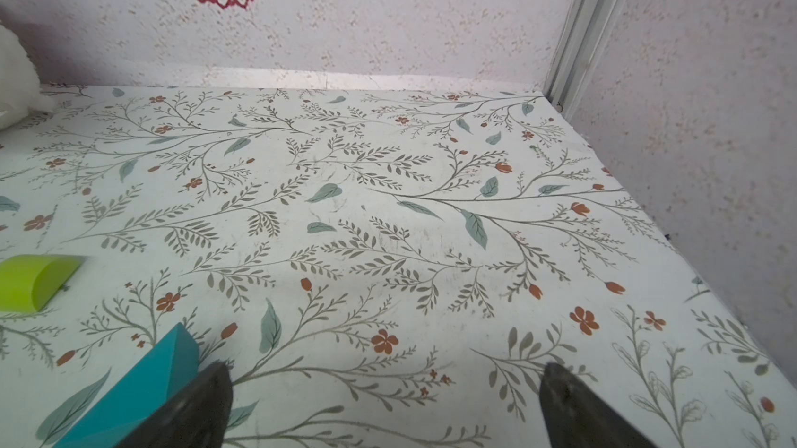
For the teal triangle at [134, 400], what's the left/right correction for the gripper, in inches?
left by 4.3 in
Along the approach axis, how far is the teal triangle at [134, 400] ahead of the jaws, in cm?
approx. 2.3 cm
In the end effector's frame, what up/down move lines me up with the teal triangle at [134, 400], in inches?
down by 1.8 in
